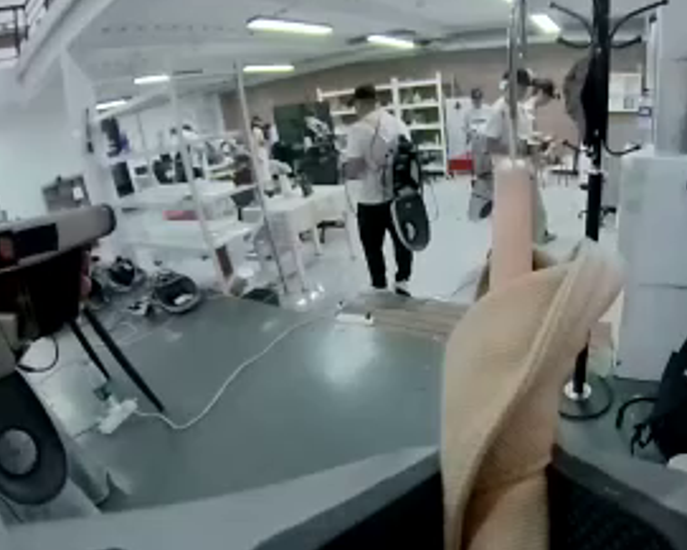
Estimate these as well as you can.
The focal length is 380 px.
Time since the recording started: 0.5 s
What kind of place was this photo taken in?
It was taken indoors, in a large workshop or lab-like room with shelves and ceiling lights.
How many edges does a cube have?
12 edges
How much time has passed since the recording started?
0.5 seconds
Length of the straight line joining the spot at pixel [513, 498] and the spot at pixel [604, 404]? Answer in cm. Round it. Just the number.
162
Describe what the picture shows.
Several people stand in a bright workshop-like room with shelves and tables, while a beige object and a black coat stand appear nearer the camera.
